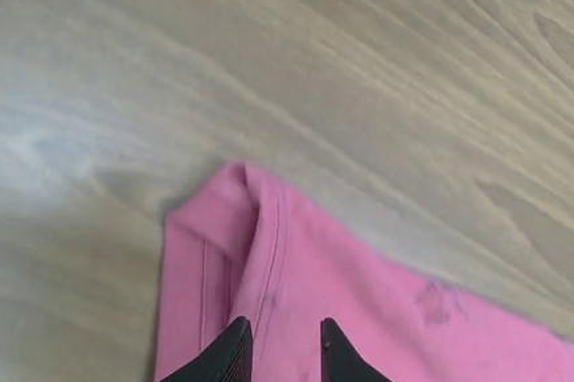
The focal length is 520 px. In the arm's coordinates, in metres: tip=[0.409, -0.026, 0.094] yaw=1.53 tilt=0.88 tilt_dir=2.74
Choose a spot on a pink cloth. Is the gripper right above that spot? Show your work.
Pink cloth: at (253, 253)
Going straight down, the gripper lands at: (222, 293)
Gap right in the image ≈ 0.011 m
Gap up in the image ≈ 0.016 m
Image right, in the arm's axes = (cos(yaw), sin(yaw)) = (cos(1.53), sin(1.53)) = (0.041, 0.999)
Image up, in the arm's axes = (-sin(yaw), cos(yaw)) = (-0.999, 0.041)
Move = gap right × image right + gap up × image up = 0.011 × (0.041, 0.999) + 0.016 × (-0.999, 0.041) = (-0.016, 0.012) m
New position = tip + move = (0.409, -0.026) + (-0.016, 0.012) = (0.393, -0.014) m
Length of the move = √((-0.016)² + 0.012²) = 0.02000 m
Lined up (within 0.02 m)? 0.02000 ≥ 0.02, so no
